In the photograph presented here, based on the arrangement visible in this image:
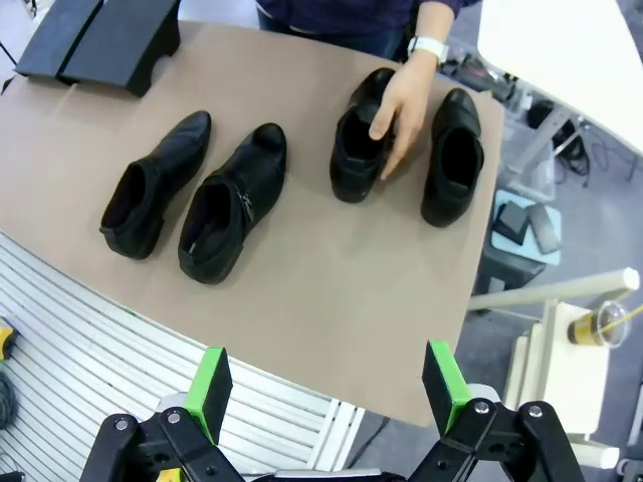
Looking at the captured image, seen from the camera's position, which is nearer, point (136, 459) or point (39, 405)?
point (136, 459)

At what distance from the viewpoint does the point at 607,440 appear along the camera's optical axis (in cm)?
121.4

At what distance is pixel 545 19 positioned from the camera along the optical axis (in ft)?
2.448

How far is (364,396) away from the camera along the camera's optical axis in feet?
1.543

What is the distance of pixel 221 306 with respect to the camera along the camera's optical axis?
504 millimetres

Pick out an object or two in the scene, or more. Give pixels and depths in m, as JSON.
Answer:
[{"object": "shoes", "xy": [233, 201], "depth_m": 0.453}, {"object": "drink cup", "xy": [593, 325], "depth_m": 0.591}]

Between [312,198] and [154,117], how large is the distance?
1.132ft

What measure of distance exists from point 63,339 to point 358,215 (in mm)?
644

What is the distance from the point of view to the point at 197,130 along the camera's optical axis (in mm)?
550

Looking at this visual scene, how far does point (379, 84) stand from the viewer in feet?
1.765

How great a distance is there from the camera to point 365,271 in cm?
52.3

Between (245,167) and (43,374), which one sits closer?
(245,167)

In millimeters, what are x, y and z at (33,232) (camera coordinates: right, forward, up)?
(-544, 533, 30)

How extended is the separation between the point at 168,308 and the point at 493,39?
2.865 feet

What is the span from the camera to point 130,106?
61.0 cm

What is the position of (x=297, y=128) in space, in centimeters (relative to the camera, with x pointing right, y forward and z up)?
(-4.2, 59.1, 20.3)

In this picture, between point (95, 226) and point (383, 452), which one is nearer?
point (95, 226)

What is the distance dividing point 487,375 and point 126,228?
4.548 feet
